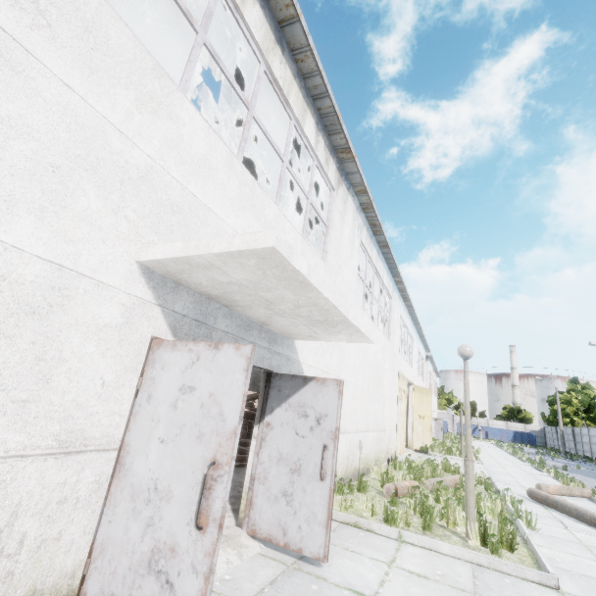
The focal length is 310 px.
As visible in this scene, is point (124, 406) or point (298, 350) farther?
point (298, 350)

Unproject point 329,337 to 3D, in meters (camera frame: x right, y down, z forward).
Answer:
(0.50, 0.62, 4.93)

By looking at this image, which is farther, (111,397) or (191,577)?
(111,397)

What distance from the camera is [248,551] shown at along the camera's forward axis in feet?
13.1

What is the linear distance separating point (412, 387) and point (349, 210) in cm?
1526

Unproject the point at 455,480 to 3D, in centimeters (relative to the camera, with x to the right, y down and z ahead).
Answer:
(489, 568, 974)

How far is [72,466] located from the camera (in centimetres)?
241

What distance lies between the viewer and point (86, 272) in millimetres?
2534

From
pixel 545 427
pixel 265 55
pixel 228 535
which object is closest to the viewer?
pixel 228 535

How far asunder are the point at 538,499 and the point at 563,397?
53.0 metres

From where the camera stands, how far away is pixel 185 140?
137 inches

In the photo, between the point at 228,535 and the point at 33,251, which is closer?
the point at 33,251

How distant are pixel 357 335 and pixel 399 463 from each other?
9450mm

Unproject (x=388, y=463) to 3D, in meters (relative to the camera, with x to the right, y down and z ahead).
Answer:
(3.69, 6.72, 12.76)

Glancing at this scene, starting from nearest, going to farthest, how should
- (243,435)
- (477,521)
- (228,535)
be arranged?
(228,535), (477,521), (243,435)

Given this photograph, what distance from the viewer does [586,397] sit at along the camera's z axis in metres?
45.8

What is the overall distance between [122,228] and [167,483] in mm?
2159

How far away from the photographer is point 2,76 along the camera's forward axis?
2082 mm

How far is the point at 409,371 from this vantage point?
1914 cm

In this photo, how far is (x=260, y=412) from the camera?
4.92m

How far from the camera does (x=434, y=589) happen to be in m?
3.75

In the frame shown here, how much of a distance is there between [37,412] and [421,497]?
22.6 feet

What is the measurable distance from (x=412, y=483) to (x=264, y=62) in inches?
386
